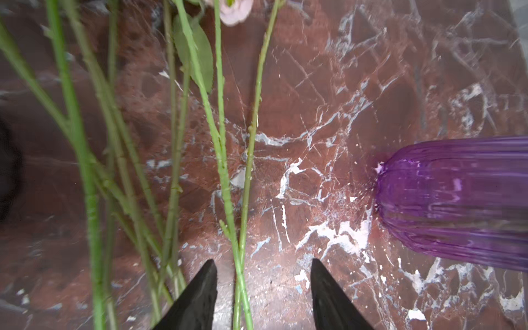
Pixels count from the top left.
Prompt: In a horizontally flipped copy of this image, which side of the flower stem at (252, 129) would the purple ribbed vase at (451, 197) be on, right or left?
Response: left

Prompt: To crop away whatever lies beyond the purple ribbed vase at (451, 197), on the side opposite the flower stem at (252, 129), which edge of the image would you trim, left or right?
Response: right

Prompt: Suppose the photo is turned upside down. Does the purple ribbed vase at (451, 197) end up nearer the bottom than the flower stem at (252, 129)?
Response: no

